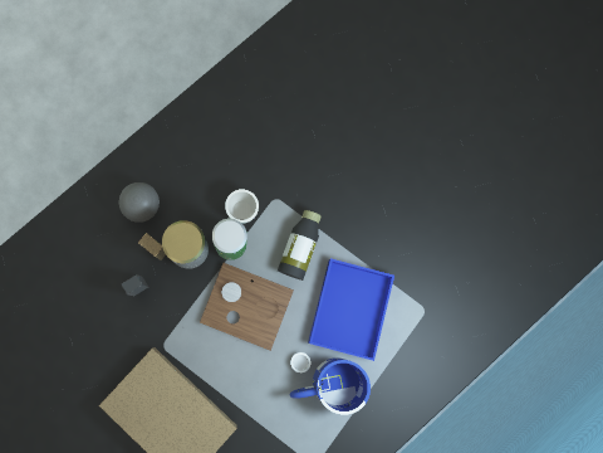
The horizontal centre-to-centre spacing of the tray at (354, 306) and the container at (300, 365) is 4.7 inches.
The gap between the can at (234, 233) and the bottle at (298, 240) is 2.4 inches.
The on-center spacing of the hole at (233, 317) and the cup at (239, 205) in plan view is 7.2 inches.
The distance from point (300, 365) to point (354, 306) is 5.3 inches.
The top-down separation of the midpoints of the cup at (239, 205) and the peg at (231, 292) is 5.6 inches.
